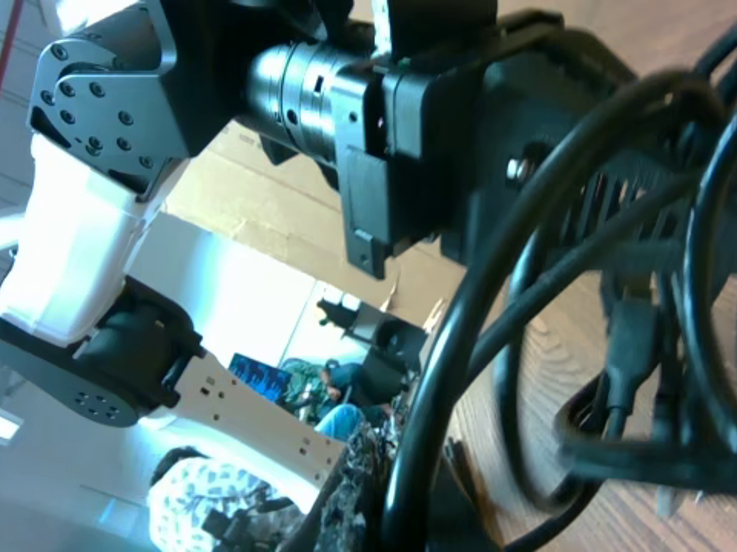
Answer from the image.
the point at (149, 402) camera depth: 39.3 centimeters
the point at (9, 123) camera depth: 352.8 centimeters
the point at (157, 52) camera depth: 20.6 centimeters
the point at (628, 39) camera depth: 69.4 centimeters
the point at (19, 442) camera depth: 403.5 centimeters
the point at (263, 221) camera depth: 103.3 centimeters
